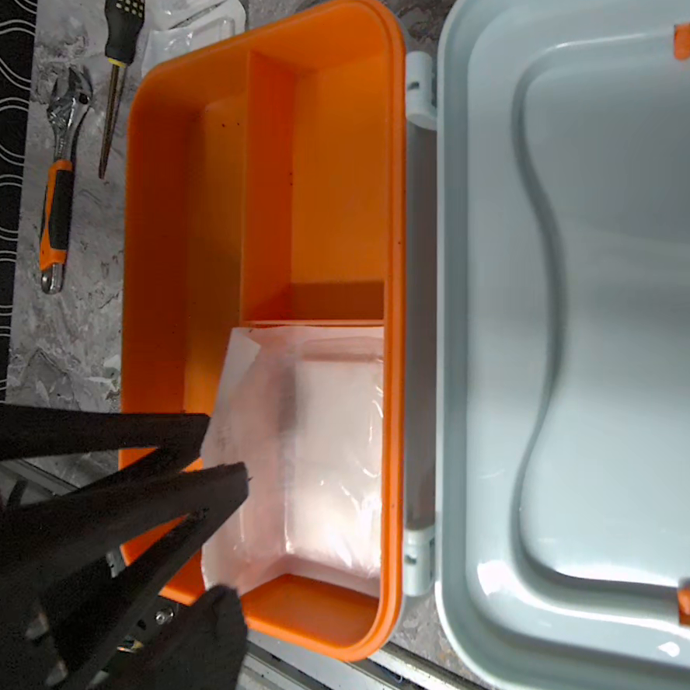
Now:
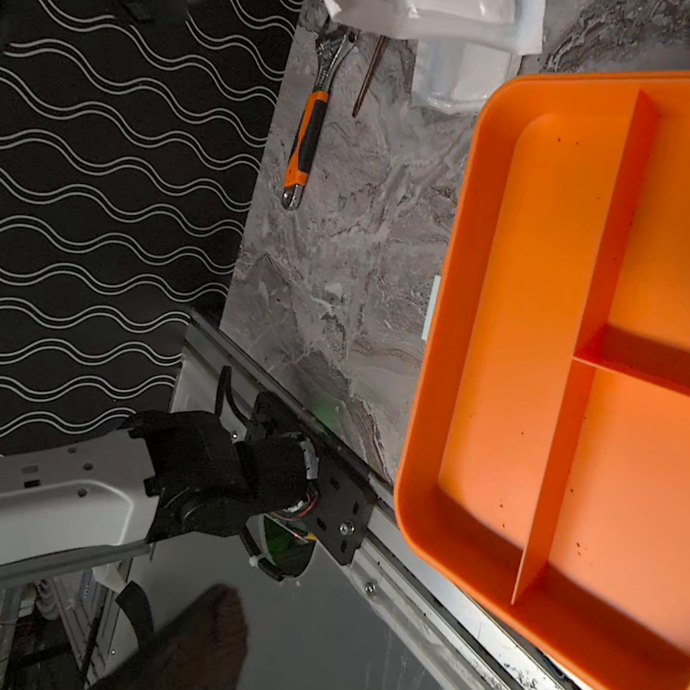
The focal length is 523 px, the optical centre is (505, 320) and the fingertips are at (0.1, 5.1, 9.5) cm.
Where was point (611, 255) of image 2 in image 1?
[271, 217]
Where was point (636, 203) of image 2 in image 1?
[291, 164]
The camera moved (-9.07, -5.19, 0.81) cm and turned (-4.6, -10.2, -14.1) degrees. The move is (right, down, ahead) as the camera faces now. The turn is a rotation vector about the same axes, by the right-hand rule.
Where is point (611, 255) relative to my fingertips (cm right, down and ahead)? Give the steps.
Same point in image 1: (271, 217)
Lens distortion: small
Without the rotation = (271, 217) rotated by (4.6, 10.2, 14.1) degrees = (406, 139)
Disparity in x = 406 - 611 = -205 px
Pixels from centre = 406 - 505 = -99 px
Depth = (focal length * move right - pixels from centre * move ahead) / disparity = (523 * (-9.07) - (-99) * 0.81) / (-205) = (-4743.61 - (-80.19)) / (-205) = -4663.42 / (-205) = 22.7 cm
Right of the camera = (x - centre x) * depth / focal length = (611 - 505) * 22.7 / 523 = 4.6 cm
Down from the camera = (y - centre y) * depth / focal length = (255 - 320) * 22.7 / 523 = -2.8 cm
From the fingertips = (right, down, depth) - fingertips = (4.6, -2.8, 22.7) - (0.1, 5.1, 9.5) = (4.5, -7.9, 13.2) cm
Between the fingers? no
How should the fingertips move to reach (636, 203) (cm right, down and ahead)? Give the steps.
Same point in image 1: (291, 164)
Lens distortion: small
Without the rotation = (291, 164) rotated by (4.6, 10.2, 14.1) degrees = (435, 90)
Disparity in x = 435 - 636 = -201 px
Pixels from centre = 435 - 505 = -70 px
Depth = (focal length * move right - pixels from centre * move ahead) / disparity = (523 * (-9.07) - (-70) * 0.81) / (-201) = (-4743.61 - (-56.7)) / (-201) = -4686.91 / (-201) = 23.3 cm
Right of the camera ≈ 5.9 cm
Down from the camera ≈ -4.9 cm
From the fingertips = (right, down, depth) - fingertips = (5.9, -4.9, 23.3) - (0.1, 5.1, 9.5) = (5.8, -10.0, 13.8) cm
Between the fingers? no
